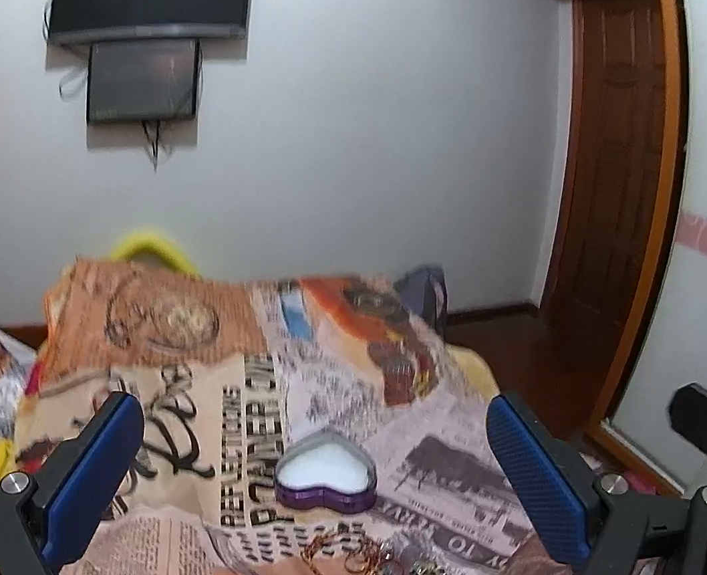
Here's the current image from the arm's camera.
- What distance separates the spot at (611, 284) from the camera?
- 179.6 centimetres from the camera.
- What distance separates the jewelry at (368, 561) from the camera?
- 30.0 centimetres from the camera.
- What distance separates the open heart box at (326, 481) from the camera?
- 37.2 centimetres from the camera.
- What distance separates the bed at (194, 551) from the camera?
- 26.2 centimetres from the camera.
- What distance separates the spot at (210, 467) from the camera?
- 39.2 centimetres from the camera.
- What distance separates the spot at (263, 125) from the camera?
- 143.2 centimetres from the camera.
